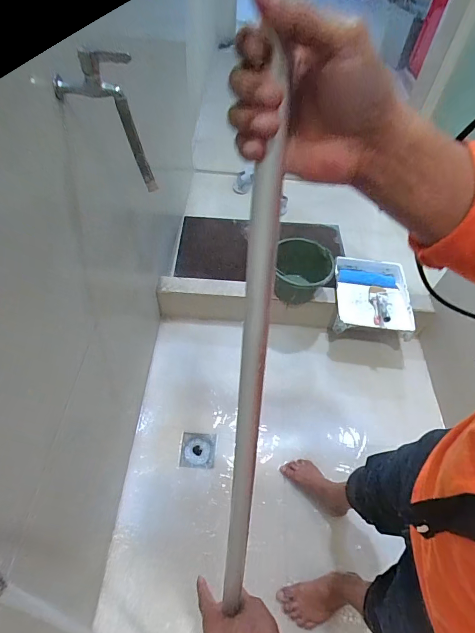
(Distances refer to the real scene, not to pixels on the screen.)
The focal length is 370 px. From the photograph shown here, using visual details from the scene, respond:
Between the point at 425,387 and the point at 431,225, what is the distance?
1.378m

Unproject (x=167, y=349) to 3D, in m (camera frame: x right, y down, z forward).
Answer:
(-0.291, 0.137, 1.510)

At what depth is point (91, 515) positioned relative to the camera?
1.218 m

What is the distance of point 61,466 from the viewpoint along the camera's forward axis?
1.211 metres

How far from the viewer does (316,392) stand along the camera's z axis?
4.840ft

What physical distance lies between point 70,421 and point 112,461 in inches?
8.37

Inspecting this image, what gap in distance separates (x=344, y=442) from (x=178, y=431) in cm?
61.5

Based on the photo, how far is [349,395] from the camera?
1480 mm

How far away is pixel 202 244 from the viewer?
6.654ft

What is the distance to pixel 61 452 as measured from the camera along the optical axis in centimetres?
122.3

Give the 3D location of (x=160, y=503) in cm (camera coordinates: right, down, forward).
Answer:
(-24.8, 60.1, 117.3)

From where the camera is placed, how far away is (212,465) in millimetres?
1255

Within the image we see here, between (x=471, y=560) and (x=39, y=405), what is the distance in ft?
4.143

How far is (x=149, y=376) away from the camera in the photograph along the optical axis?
147.5 centimetres

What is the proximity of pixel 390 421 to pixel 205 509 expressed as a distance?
2.501 feet

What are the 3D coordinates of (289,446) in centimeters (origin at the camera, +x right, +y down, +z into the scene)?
(19.0, 47.6, 133.6)

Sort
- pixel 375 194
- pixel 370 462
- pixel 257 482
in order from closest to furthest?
pixel 375 194 → pixel 370 462 → pixel 257 482

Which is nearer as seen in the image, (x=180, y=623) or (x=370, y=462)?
(x=370, y=462)

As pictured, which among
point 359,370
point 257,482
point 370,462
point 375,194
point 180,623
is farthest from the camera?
point 359,370

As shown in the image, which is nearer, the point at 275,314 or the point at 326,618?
the point at 326,618

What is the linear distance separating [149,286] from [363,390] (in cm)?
97.3

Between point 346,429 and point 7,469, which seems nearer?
point 7,469

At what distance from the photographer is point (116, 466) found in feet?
4.332
